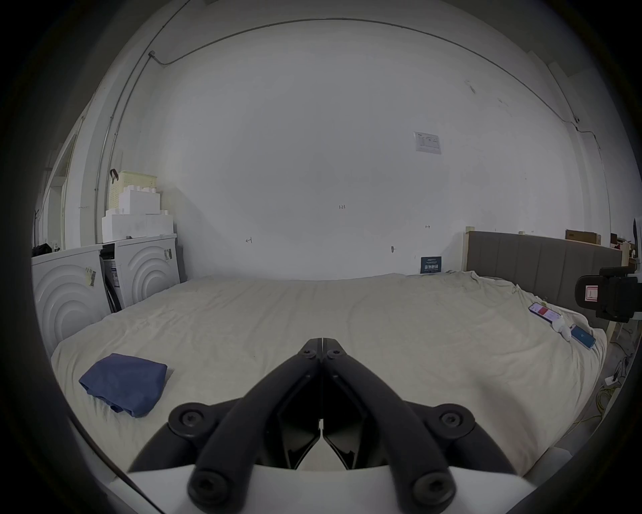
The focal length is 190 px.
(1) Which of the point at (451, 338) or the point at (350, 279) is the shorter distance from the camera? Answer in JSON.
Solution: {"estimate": "point at (451, 338)"}
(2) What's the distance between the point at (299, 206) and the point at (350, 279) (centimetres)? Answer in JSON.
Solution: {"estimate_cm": 57.3}
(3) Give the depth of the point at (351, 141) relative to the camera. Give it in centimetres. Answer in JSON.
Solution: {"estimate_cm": 112.3}
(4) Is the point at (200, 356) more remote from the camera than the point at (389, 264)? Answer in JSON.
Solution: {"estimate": false}
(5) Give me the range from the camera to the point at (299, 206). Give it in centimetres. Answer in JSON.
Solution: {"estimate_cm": 120.7}
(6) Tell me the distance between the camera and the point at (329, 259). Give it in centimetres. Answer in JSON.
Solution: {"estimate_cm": 124.9}
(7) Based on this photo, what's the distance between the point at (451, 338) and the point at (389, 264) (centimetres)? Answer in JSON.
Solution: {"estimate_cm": 81.7}
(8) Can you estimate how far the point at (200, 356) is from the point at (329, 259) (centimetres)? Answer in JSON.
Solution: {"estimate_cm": 96.4}
